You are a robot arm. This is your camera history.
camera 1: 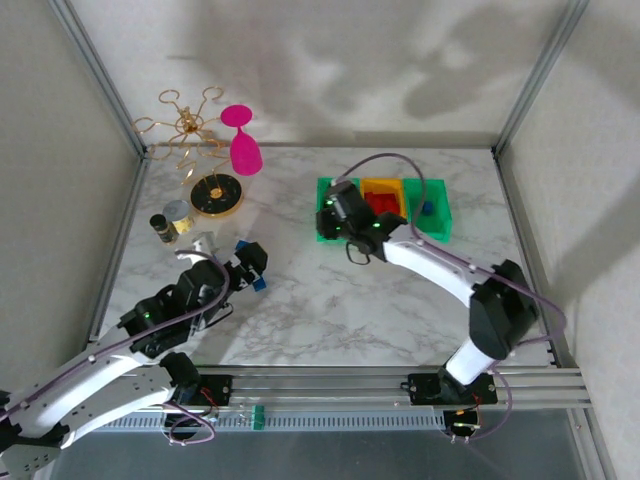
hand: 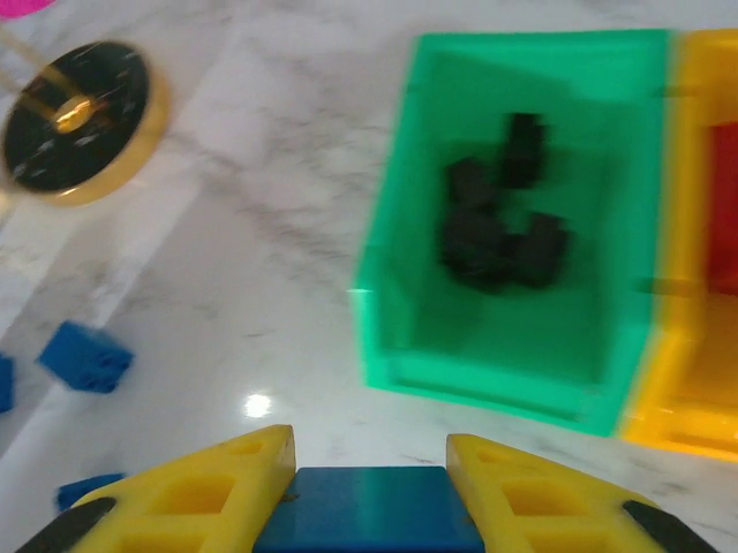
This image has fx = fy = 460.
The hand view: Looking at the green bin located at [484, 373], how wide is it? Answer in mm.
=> 114
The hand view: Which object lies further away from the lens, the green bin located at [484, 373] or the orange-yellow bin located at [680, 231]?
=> green bin
